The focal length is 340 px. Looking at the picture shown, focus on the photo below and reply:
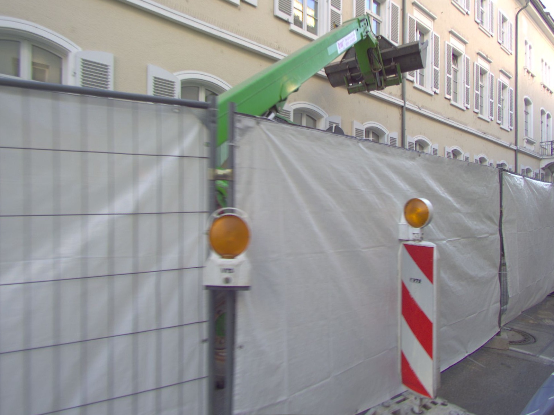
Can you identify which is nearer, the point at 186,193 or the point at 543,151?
the point at 186,193

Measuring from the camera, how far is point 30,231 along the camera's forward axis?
4.89 ft

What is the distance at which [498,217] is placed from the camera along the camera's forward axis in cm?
368

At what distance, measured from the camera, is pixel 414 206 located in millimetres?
2494

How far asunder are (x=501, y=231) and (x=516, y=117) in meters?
18.8

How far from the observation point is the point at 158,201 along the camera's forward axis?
156 cm

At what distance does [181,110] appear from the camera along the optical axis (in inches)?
62.4

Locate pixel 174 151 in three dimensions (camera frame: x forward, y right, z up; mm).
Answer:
(1721, -507, 270)

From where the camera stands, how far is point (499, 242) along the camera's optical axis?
3.73 m

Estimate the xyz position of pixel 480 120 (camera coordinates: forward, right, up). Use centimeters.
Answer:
(1533, 927, 381)

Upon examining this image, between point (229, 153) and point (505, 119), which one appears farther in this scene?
point (505, 119)

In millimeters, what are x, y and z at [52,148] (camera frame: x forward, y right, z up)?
(1501, -963, 243)

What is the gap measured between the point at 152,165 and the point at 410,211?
6.01ft

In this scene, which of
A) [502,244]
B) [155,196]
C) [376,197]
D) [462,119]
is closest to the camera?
[155,196]

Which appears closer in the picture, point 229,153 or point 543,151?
point 229,153

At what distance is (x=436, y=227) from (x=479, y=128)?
48.9ft

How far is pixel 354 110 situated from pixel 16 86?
1731 millimetres

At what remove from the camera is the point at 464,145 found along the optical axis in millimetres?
14333

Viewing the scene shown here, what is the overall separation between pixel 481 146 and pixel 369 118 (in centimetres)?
1605

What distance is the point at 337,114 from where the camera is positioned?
2.13 meters

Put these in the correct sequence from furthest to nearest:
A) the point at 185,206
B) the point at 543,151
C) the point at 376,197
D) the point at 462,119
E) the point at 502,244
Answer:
1. the point at 543,151
2. the point at 462,119
3. the point at 502,244
4. the point at 376,197
5. the point at 185,206

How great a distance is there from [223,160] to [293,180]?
14.1 inches

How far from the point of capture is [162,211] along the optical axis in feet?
5.11
